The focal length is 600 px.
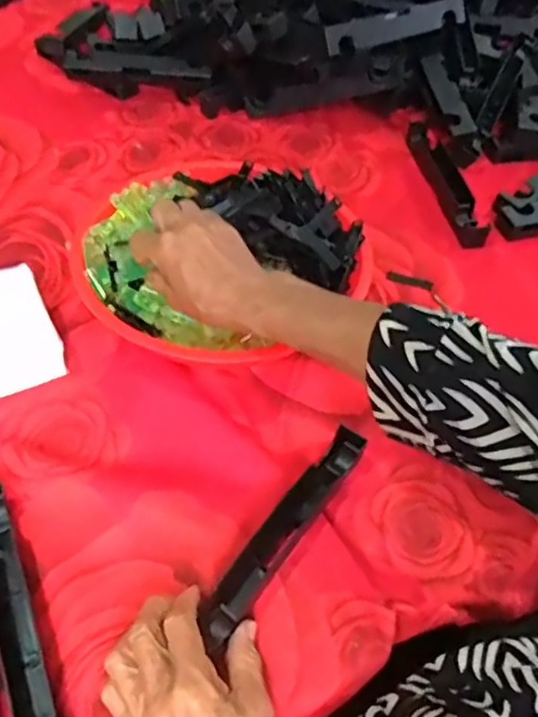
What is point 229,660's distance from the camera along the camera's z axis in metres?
0.366

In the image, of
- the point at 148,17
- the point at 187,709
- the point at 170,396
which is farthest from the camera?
the point at 148,17

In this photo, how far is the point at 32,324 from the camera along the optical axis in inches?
18.81

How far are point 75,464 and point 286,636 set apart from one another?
19.7cm

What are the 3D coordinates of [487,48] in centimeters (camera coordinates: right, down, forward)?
(28.7, -41.0, 81.0)

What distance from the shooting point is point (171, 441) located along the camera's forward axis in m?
0.471

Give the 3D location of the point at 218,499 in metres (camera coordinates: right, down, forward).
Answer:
(-0.038, 0.104, 0.446)

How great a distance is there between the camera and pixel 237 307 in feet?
1.379

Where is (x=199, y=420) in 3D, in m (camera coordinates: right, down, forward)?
(-0.056, 0.049, 0.482)

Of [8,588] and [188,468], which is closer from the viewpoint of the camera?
[8,588]

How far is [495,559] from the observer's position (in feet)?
1.484

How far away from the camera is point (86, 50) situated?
2.691 feet

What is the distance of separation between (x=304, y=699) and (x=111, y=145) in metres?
0.617

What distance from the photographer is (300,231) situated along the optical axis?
1.687ft

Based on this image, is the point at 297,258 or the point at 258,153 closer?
the point at 297,258

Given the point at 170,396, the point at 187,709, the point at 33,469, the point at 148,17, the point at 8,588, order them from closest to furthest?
the point at 187,709 < the point at 8,588 < the point at 33,469 < the point at 170,396 < the point at 148,17

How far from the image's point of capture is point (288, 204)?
53.2cm

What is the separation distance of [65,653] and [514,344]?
0.333 metres

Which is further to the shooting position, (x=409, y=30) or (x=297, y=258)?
(x=409, y=30)

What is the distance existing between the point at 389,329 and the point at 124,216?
0.274 metres

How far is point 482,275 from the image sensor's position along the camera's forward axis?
0.626 meters

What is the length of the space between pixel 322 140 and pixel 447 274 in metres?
0.260

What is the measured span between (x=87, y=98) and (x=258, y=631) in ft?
2.321
